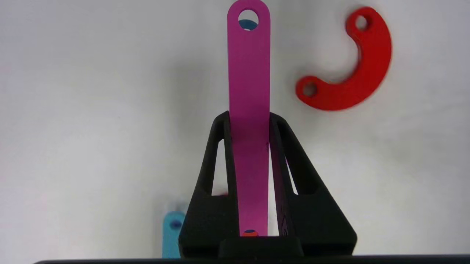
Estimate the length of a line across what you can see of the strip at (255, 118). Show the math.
True span: about 2.0 cm
Edges: (230, 118), (269, 118)
Span in pixels = 269 - 230 = 39 px
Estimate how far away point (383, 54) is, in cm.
14.8
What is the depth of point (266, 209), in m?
0.135
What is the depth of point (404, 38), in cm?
15.4
